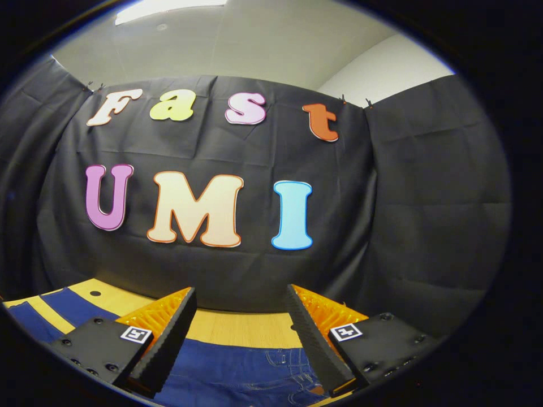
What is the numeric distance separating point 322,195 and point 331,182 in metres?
0.087

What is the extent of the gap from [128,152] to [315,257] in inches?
35.17

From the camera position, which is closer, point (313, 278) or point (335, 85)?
point (313, 278)

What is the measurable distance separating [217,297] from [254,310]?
0.530ft

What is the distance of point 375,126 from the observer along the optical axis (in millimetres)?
869

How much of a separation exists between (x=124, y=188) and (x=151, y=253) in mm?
296

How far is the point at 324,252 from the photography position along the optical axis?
0.679 meters

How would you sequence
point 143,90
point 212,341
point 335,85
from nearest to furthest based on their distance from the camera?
point 212,341 → point 143,90 → point 335,85

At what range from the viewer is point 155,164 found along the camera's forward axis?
558 millimetres

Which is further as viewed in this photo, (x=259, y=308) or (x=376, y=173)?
(x=376, y=173)

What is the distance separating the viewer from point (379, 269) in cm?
69.9

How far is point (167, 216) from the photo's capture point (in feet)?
1.778

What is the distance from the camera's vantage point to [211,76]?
725mm

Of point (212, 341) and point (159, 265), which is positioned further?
point (159, 265)

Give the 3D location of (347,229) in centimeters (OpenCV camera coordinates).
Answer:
(33.3, 12.3, 73.5)

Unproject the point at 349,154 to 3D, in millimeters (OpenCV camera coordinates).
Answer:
(401, -279, 821)

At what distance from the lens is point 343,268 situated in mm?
722

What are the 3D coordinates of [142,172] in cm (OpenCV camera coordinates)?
(-47.4, -13.9, 53.7)

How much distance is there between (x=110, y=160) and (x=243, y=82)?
80.1 centimetres

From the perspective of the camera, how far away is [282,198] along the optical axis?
2.189 feet

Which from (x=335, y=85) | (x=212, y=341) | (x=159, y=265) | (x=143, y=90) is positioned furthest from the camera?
(x=335, y=85)

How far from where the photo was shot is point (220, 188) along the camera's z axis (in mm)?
613

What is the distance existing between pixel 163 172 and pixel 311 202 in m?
0.581
